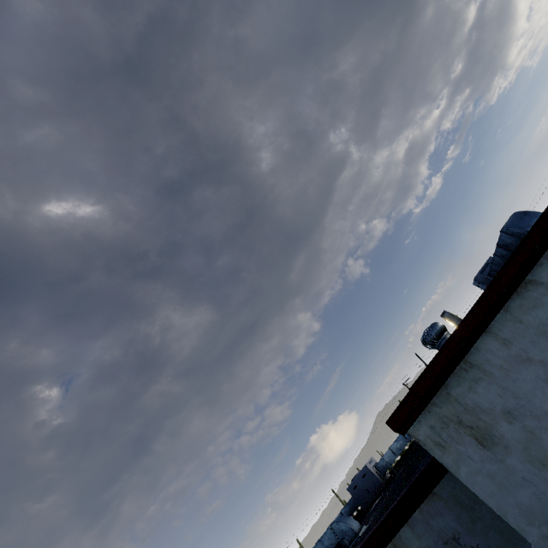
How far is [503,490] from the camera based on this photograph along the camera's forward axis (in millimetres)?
3129

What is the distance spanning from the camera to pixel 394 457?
1095 centimetres

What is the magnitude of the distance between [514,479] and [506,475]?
0.07 metres

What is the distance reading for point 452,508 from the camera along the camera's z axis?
4539 millimetres

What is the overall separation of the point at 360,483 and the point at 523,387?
10757 mm

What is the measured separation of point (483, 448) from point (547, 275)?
221 centimetres

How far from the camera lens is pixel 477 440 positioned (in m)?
3.34

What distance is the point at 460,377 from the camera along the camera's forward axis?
11.6ft

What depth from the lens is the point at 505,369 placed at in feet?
10.9

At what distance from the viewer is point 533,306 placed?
329 cm

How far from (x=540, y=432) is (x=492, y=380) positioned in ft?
2.05

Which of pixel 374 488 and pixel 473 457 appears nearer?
pixel 473 457

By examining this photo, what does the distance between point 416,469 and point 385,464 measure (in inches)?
197

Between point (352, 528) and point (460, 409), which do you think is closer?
point (460, 409)

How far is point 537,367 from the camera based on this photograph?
3170mm

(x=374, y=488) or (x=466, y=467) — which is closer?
(x=466, y=467)

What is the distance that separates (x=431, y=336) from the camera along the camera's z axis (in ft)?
18.6

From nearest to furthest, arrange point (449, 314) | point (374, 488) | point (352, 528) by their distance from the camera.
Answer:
point (352, 528) → point (374, 488) → point (449, 314)

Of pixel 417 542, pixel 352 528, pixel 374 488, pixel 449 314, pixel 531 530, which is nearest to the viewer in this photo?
pixel 531 530

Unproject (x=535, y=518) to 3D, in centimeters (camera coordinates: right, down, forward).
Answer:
(282, 263, 295)

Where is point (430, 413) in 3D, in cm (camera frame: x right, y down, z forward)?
(208, 187, 365)

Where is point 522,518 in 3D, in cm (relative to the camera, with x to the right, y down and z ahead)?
(273, 268, 300)

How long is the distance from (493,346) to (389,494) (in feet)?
25.8
